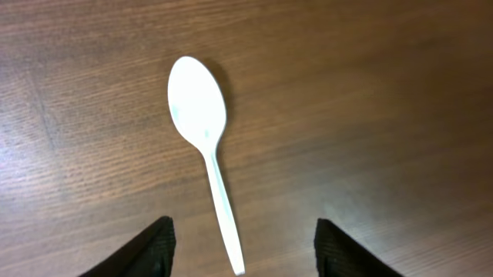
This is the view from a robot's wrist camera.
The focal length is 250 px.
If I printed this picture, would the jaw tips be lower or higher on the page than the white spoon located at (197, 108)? The jaw tips are lower in the picture.
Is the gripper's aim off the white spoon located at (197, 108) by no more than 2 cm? nope
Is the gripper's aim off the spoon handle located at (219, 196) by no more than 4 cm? nope
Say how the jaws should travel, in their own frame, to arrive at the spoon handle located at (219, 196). Shift 2 cm to the left, 5 cm down and 8 cm forward.
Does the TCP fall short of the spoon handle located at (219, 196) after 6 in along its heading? nope
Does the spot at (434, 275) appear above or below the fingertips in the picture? The spot at (434, 275) appears below the fingertips in the picture.
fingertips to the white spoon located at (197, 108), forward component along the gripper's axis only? 9 cm or so.
